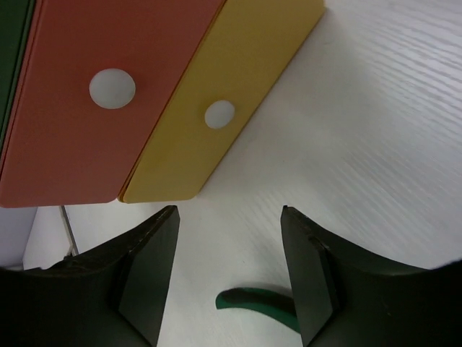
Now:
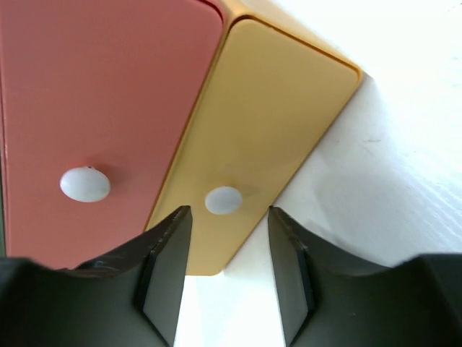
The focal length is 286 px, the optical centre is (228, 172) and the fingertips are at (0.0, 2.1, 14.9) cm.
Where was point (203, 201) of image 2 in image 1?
[204, 115]
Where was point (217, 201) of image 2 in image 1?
[215, 116]
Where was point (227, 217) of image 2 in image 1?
[221, 130]
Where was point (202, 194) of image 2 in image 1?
[203, 108]
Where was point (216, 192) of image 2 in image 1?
[215, 107]
